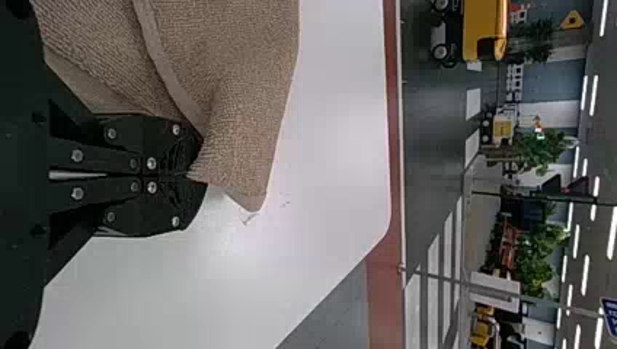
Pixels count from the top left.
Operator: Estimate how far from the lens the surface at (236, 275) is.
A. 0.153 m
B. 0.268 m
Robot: B
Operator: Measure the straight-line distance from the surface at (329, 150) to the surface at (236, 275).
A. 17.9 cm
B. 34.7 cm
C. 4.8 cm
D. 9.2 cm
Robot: A
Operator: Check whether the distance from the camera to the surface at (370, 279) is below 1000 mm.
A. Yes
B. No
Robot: B
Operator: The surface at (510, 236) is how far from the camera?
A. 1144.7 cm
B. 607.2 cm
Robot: A
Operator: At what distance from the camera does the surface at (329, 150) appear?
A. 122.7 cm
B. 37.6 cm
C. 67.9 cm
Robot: B
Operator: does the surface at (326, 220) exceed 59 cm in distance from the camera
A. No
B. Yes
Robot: A
